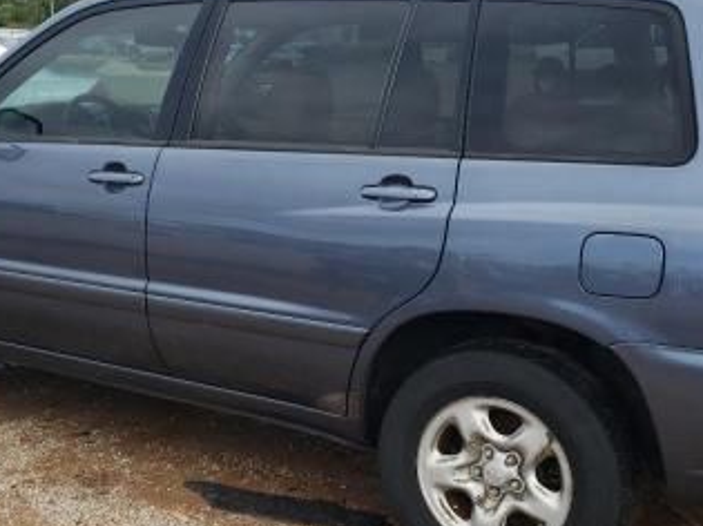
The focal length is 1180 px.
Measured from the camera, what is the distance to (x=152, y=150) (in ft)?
12.8

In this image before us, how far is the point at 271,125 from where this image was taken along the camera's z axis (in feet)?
12.2

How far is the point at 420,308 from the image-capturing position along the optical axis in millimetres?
3318

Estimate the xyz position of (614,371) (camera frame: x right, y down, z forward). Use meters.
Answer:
(0.70, 0.29, 3.19)

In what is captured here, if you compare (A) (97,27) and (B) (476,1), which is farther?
(A) (97,27)

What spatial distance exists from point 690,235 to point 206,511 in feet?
6.18

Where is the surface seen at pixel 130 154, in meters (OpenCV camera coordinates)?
(-0.74, -0.36, 3.93)

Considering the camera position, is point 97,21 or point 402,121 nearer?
point 402,121

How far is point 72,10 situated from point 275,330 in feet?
5.03

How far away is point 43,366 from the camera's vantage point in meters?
4.35

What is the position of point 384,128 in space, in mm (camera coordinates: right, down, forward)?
(97, -397, 3497)

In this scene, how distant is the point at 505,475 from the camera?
3.30 m

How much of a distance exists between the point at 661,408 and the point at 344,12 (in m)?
1.54

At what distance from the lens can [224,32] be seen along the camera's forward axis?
391cm

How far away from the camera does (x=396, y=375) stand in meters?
3.57

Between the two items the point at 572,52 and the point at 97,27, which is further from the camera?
the point at 97,27

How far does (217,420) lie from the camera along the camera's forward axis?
15.9 ft

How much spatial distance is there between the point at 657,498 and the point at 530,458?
84 cm

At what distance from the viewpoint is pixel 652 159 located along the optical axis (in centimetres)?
308

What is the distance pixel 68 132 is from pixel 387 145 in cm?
132

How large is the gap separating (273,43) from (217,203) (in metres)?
0.55
